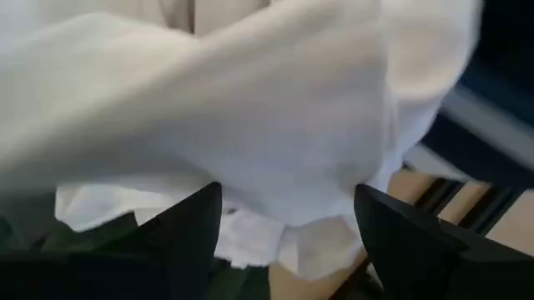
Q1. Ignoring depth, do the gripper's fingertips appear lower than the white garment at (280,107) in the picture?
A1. Yes.

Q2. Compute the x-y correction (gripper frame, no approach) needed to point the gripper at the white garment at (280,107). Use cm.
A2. 0.5cm left / 3.5cm up.

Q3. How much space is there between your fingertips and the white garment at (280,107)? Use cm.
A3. Around 3.6cm.

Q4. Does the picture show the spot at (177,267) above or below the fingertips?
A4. Below.

